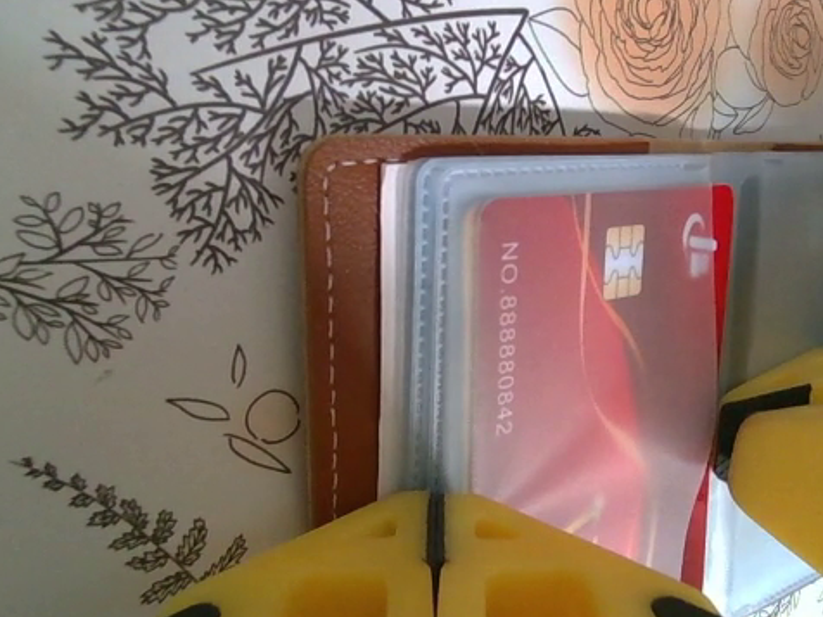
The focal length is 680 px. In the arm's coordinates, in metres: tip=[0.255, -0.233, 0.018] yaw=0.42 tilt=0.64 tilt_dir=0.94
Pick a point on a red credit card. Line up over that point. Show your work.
Red credit card: at (597, 292)
Where the gripper would land: (406, 506)
Gap right in the image ≈ 0.026 m
Gap up in the image ≈ 0.031 m
Image right, in the arm's axes = (cos(yaw), sin(yaw)) = (cos(0.42), sin(0.42)) = (0.913, 0.408)
Image up, in the arm's axes = (-sin(yaw), cos(yaw)) = (-0.408, 0.913)
Move = gap right × image right + gap up × image up = 0.026 × (0.913, 0.408) + 0.031 × (-0.408, 0.913) = (0.011, 0.039) m
Target = tip + move = (0.255, -0.233) + (0.011, 0.039) = (0.266, -0.194) m
Distance to move = √(0.011² + 0.039²) = 0.041 m
Lined up before the move (within 0.02 m)? 0.041 ≥ 0.02, so no
